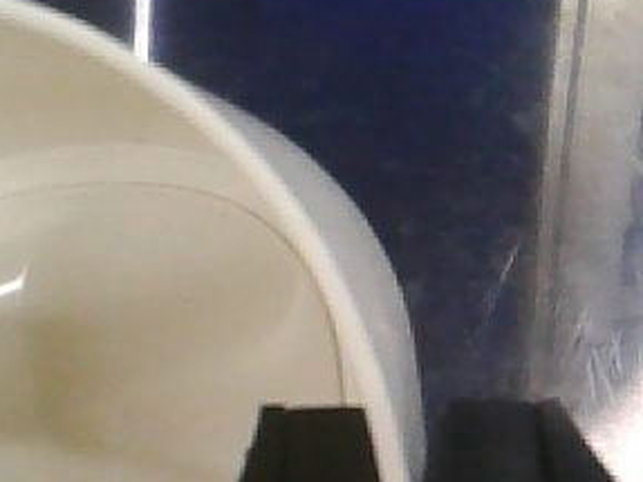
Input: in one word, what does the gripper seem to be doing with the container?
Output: grasping
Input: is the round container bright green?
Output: no, it's off-white
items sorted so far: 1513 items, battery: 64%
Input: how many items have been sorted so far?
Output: 1513 items
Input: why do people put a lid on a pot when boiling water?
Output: it traps heat so the water boils faster.
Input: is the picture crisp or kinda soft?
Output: a bit soft and blurry
Input: I'd like to know the distance between the point at 536,137 and the white bin at 32,355. (Unit: metres)
Output: Approx. 0.227 metres.
